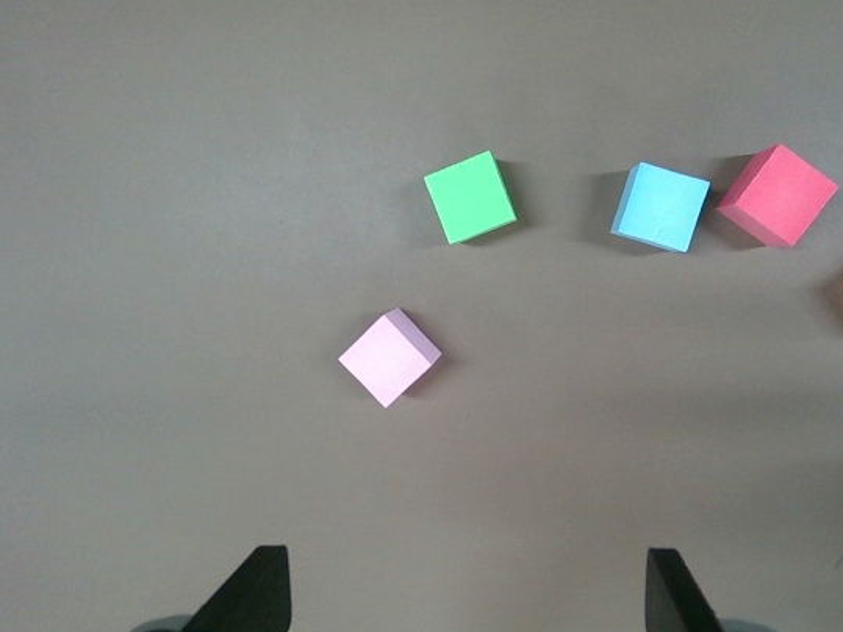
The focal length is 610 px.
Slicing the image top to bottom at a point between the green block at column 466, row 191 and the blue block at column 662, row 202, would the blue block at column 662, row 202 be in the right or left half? right
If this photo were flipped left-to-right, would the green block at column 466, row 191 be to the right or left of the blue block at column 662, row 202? right
